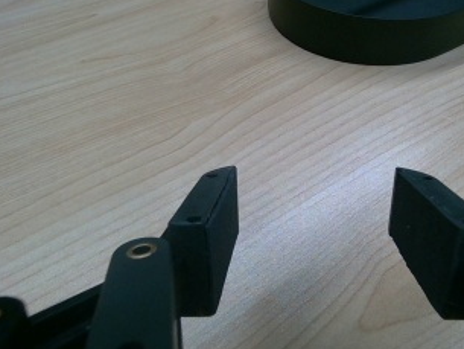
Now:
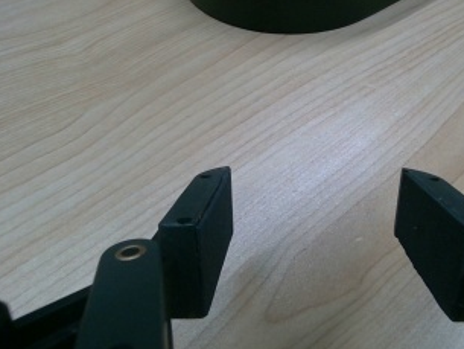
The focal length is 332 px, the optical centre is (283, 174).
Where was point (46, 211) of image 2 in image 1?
[159, 209]
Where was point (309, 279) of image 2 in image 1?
[399, 295]
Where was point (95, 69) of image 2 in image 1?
[195, 86]
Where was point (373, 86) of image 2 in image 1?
[452, 119]
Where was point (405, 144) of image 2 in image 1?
out of view
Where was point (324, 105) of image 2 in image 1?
[406, 134]
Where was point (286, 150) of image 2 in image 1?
[372, 173]
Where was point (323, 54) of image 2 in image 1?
[402, 85]
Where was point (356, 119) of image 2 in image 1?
[437, 149]
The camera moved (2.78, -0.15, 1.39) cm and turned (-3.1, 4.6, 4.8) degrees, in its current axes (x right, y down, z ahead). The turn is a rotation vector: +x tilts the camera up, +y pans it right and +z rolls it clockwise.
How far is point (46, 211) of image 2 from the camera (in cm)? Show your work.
Same point in image 1: (159, 209)
Lens distortion: small
Without the rotation = (159, 209) rotated by (3.1, -4.6, -4.8) degrees = (131, 203)
Shift in x = 131 − 46 = 85 px
Pixels from centre = 131 − 283 = -152 px
Depth = (focal length × move right − pixels from centre × move ahead) ÷ shift = (332 × 2.78 − (-152) × 1.39) ÷ 85 = (922.96 − (-211.28)) ÷ 85 = 1134.24 ÷ 85 = 13.3 cm
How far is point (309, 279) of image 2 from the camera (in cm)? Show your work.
Same point in image 1: (399, 295)
Lens distortion: small
Without the rotation = (399, 295) rotated by (3.1, -4.6, -4.8) degrees = (377, 264)
Shift in x = 377 − 309 = 68 px
Pixels from centre = 377 − 283 = 94 px
Depth = (focal length × move right − pixels from centre × move ahead) ÷ shift = (332 × 2.78 − 94 × 1.39) ÷ 68 = (922.96 − 130.66) ÷ 68 = 792.3 ÷ 68 = 11.7 cm
